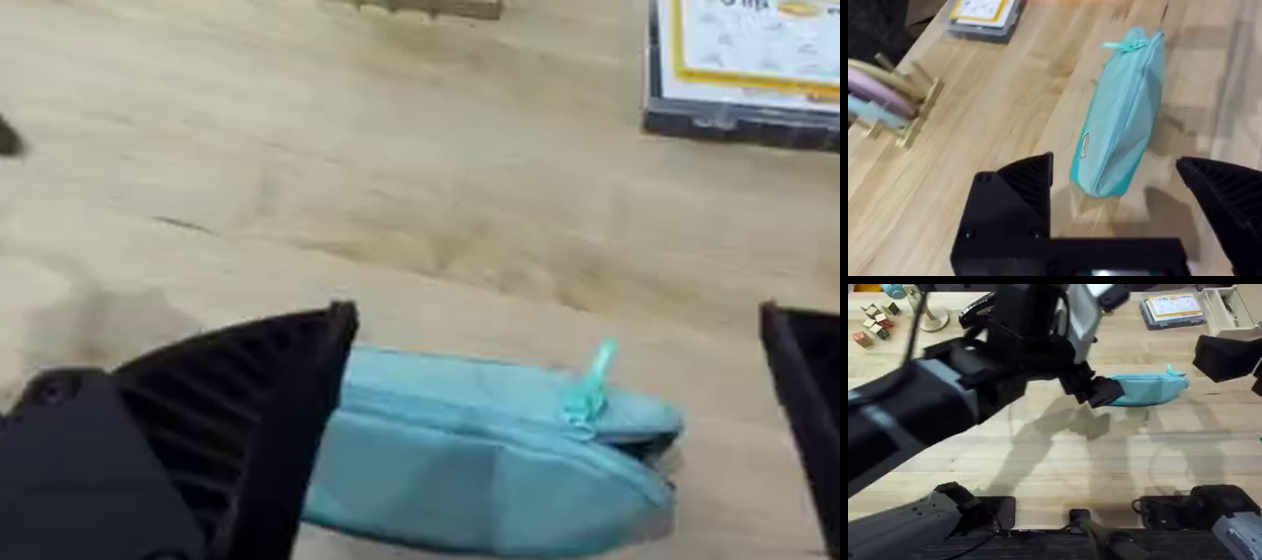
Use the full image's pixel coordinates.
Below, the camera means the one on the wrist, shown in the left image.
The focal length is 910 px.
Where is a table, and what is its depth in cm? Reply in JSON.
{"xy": [368, 182], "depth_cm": 54.1}
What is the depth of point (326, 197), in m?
0.533
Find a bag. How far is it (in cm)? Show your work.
Location: (468, 459)
Opposite edges: (493, 362), (493, 556)
Span in pixels = 556 − 362 = 194 px
Real span ≈ 8.8 cm
Depth = focal length × real span / span in pixels = 910 × 8.8 / 194 = 41.3 cm
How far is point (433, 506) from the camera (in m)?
0.400
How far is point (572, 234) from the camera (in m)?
0.538
